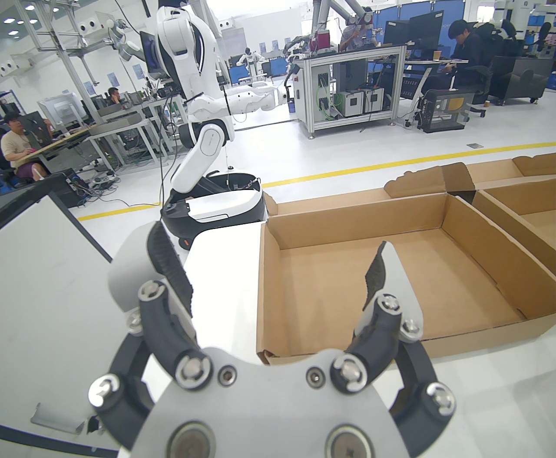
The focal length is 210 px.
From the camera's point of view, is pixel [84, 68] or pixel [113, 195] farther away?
pixel [84, 68]
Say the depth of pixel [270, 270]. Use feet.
around 1.0 ft
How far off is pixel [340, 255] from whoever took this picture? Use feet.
around 1.2 ft
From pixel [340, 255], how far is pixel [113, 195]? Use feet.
around 10.5 ft
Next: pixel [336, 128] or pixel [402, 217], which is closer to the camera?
pixel [402, 217]
